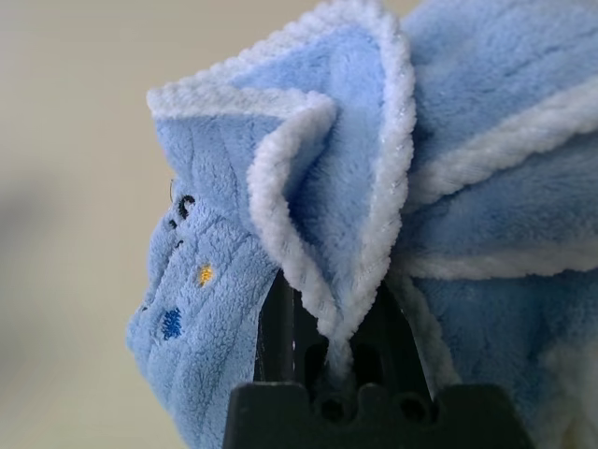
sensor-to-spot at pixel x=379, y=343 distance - 8 centimetres
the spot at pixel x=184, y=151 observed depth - 12 centimetres
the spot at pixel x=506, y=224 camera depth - 9 centimetres
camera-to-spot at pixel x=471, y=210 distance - 9 centimetres
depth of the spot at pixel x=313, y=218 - 9 centimetres
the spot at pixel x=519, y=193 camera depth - 9 centimetres
